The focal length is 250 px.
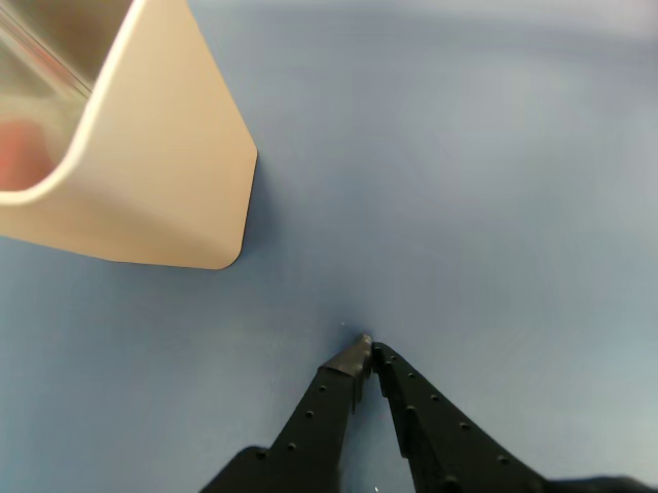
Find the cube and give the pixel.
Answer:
(24, 154)

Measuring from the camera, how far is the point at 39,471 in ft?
0.453

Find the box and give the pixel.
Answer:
[165, 176]

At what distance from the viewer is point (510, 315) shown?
13.3 cm
